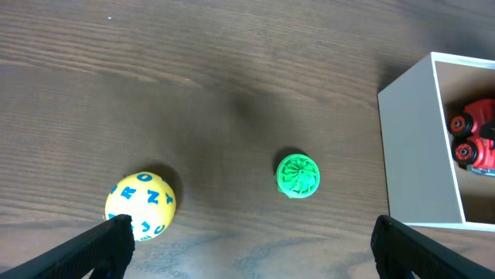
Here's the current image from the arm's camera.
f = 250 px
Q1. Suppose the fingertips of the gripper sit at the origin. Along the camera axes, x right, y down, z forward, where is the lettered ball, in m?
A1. [-0.098, 0.019, 0.136]

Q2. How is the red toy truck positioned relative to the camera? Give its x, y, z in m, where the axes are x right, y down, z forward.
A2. [0.305, -0.020, 0.340]

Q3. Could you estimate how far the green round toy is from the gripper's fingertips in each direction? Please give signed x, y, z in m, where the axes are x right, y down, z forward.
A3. [0.058, 0.005, 0.198]

